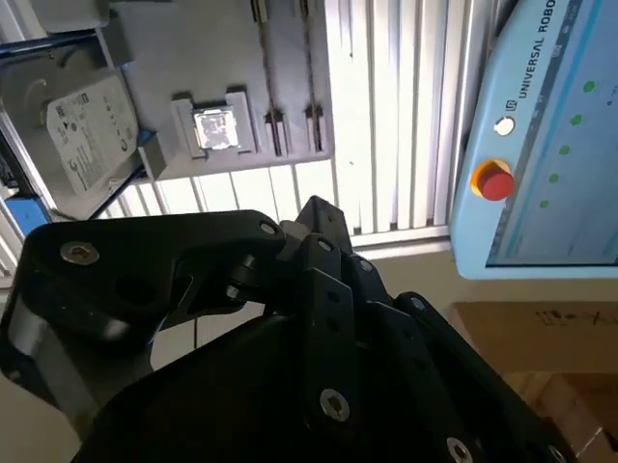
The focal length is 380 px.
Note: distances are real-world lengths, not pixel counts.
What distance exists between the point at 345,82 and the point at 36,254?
1.017ft

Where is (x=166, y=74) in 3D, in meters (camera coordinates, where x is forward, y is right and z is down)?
(0.318, -0.119, -0.131)

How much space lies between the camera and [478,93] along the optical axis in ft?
1.130

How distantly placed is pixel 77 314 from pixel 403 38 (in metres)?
0.330

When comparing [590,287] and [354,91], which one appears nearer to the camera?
[354,91]

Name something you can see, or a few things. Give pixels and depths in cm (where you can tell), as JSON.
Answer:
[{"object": "red button", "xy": [494, 179], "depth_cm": 33.4}, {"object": "cardboard box", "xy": [541, 329]}]

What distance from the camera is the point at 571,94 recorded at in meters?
0.319

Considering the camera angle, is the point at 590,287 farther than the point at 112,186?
Yes

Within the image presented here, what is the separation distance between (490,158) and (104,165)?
319 millimetres

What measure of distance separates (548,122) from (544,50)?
0.063m

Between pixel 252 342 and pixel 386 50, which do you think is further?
pixel 386 50

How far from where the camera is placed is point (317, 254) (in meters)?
0.112

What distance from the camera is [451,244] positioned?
41.5 cm

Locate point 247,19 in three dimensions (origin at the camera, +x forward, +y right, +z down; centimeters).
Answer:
(29.9, -4.8, -16.7)

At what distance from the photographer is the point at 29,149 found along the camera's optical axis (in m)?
0.205

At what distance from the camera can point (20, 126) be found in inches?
7.90

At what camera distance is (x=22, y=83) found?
8.08 inches

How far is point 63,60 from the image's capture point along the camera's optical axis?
0.788ft
